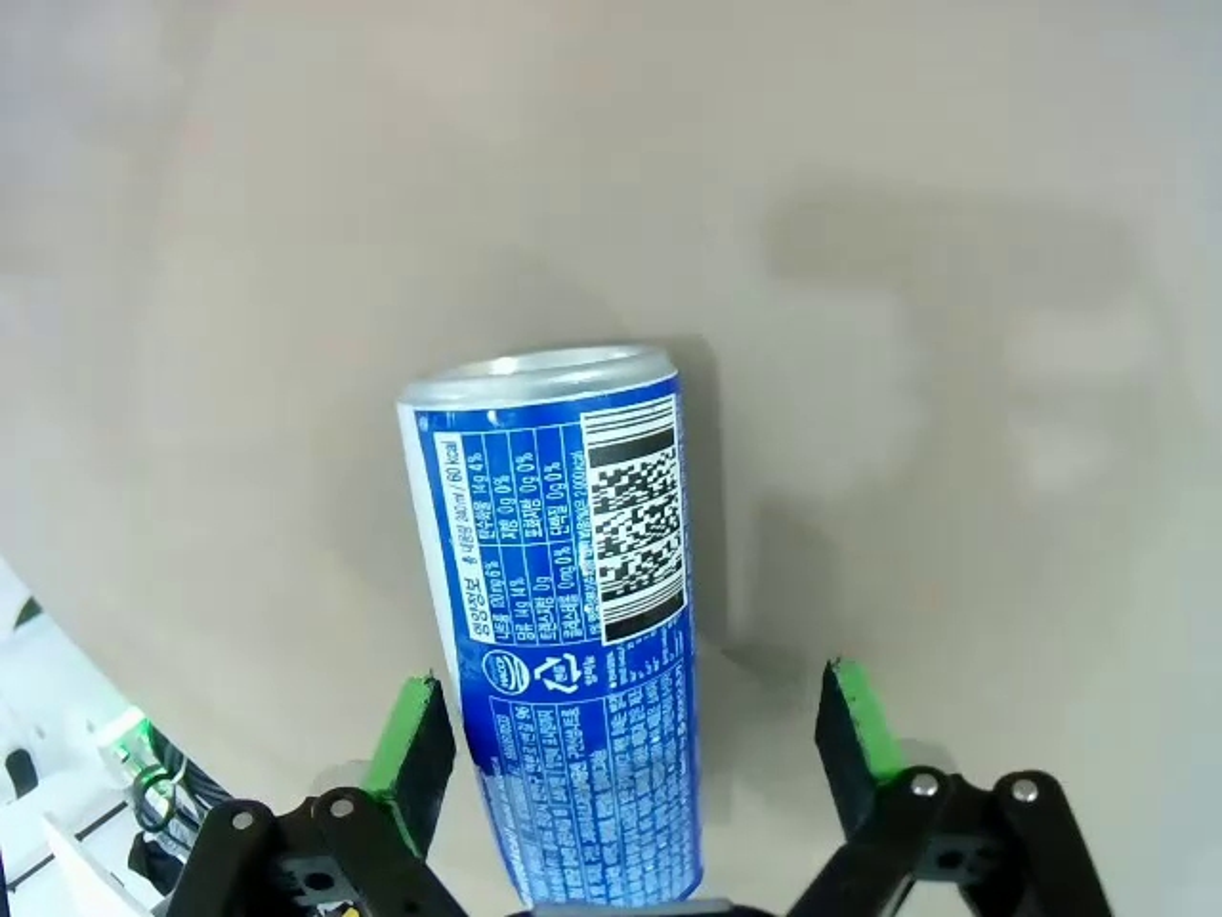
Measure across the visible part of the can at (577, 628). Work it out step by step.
Physical span ≈ 5.0 cm
Opposite edges: (441, 638), (693, 620)
Span in pixels = √((693 − 441)² + (638 − 620)²) = 253 px
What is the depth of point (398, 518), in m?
0.188
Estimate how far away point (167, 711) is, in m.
0.276
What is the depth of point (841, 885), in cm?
7.7
